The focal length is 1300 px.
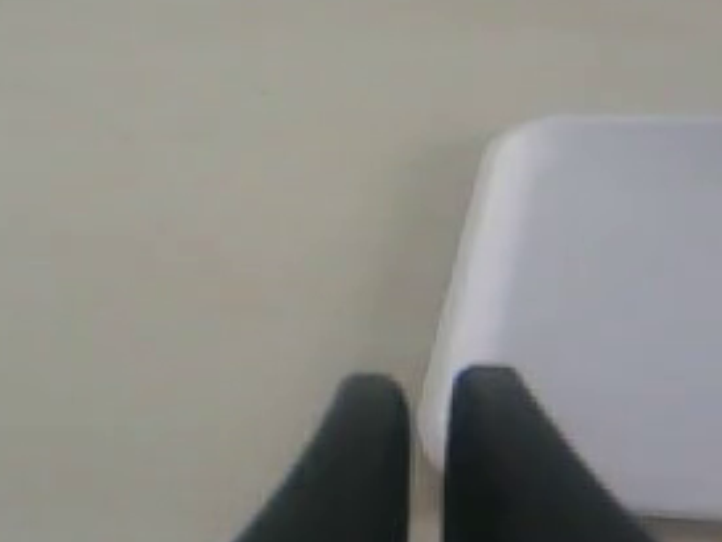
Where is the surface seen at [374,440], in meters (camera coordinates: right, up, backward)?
(0.001, -0.013, -0.101)

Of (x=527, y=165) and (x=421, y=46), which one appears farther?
(x=421, y=46)

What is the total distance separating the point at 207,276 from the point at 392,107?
12.6cm

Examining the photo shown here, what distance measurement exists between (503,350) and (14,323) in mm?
168

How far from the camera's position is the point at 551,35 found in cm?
57.3

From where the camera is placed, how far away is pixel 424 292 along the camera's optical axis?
43.2 centimetres

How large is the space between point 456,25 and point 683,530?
0.315m

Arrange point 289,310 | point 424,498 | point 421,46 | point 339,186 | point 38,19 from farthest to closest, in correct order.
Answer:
point 38,19 → point 421,46 → point 339,186 → point 289,310 → point 424,498

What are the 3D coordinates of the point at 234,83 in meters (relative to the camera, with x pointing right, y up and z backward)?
(-0.056, 0.083, -0.575)

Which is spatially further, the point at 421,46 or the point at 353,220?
the point at 421,46

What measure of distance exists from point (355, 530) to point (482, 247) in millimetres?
356

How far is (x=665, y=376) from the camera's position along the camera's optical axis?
0.382 meters

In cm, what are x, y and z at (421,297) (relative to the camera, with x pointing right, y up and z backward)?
(2.0, -0.9, -43.0)

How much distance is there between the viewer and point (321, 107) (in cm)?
54.6

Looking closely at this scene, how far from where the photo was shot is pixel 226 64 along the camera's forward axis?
0.590m

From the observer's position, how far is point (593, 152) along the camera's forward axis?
48.4cm

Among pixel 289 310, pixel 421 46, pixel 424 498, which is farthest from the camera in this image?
pixel 421 46

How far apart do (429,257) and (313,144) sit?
3.82 inches

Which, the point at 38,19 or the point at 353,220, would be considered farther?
the point at 38,19

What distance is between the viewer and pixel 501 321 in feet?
1.355

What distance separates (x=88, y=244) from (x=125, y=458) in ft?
0.391

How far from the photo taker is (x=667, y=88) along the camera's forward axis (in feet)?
1.706

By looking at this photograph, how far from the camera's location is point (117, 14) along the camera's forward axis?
0.653m
